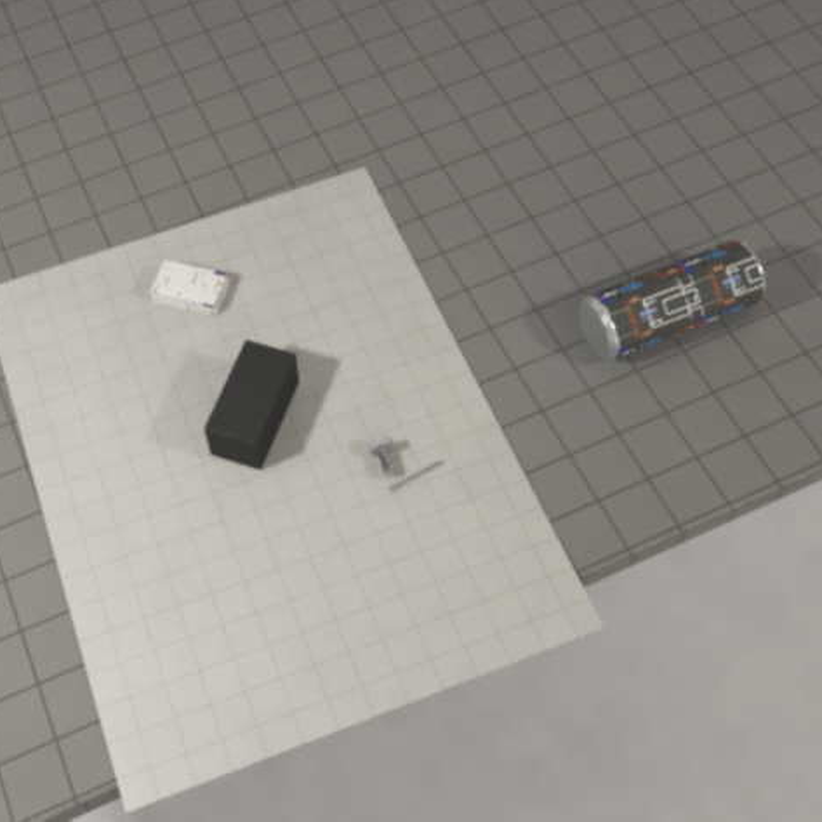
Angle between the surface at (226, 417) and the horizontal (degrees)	0
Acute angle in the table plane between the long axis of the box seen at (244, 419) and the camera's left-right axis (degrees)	72
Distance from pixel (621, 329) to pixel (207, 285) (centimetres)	32.2
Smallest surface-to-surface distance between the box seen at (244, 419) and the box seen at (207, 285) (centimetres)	5.7
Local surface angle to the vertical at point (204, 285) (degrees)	90
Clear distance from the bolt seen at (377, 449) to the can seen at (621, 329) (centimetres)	17.4
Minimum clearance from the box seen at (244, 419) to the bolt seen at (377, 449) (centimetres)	7.0
